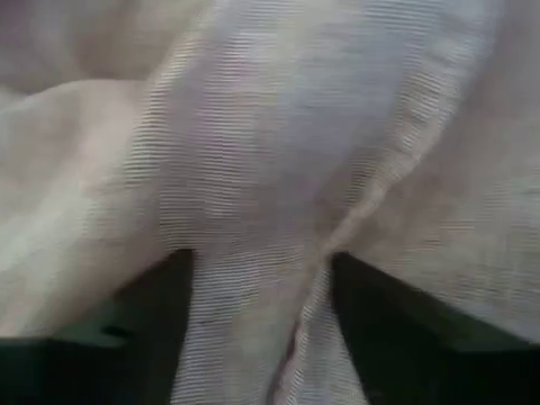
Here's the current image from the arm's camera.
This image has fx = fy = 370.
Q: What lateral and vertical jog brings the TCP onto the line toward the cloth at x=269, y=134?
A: 2 millimeters to the right and 38 millimeters up.
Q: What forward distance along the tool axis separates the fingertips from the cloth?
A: Still 5 millimeters.
